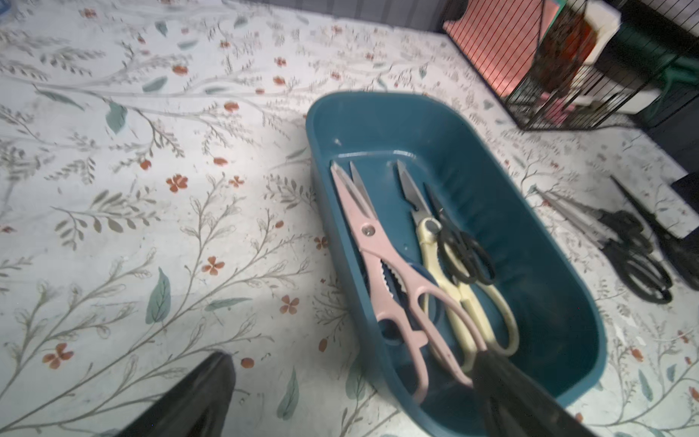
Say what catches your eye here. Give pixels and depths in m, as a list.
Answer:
- dark blue handle (430, 278): 0.209 m
- pink shears (367, 229): 0.218 m

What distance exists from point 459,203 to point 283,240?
181mm

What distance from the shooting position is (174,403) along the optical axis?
2.69 inches

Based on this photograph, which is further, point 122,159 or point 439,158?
point 439,158

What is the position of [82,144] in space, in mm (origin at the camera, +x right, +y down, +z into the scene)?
(-221, -57, 212)

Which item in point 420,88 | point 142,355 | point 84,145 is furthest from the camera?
point 420,88

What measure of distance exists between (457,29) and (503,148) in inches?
11.67

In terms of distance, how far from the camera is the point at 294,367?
0.17 metres

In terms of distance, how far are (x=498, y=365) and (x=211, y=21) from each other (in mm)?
462

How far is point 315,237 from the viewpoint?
221 mm

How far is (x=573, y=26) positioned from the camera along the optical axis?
408 mm

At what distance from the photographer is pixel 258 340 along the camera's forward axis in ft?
0.56

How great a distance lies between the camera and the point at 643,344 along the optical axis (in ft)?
0.81

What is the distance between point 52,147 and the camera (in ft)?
0.67

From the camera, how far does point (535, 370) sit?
0.18 meters

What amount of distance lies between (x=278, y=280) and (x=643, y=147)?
27.53 inches

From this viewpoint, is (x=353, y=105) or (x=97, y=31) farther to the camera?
(x=97, y=31)

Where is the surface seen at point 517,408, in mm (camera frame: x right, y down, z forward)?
(48, 50, 71)
